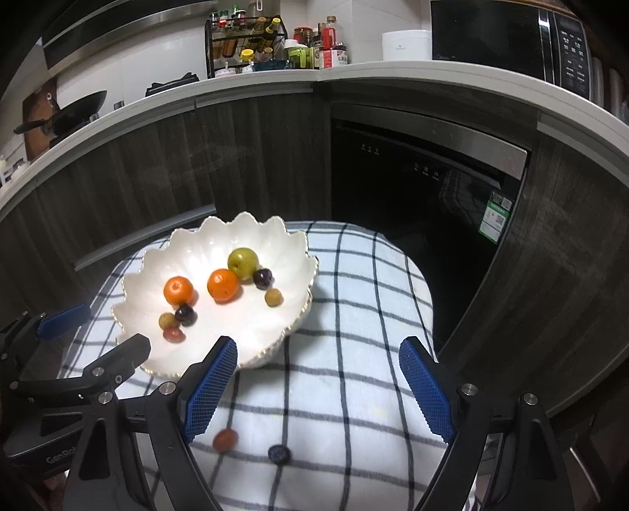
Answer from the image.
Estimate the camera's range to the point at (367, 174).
61.5 centimetres
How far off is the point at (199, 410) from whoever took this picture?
6.7 centimetres
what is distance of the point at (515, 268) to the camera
31.1 centimetres
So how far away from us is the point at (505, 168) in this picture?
26.9 centimetres
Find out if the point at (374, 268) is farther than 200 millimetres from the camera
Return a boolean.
True
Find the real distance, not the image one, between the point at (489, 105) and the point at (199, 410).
47.3 centimetres
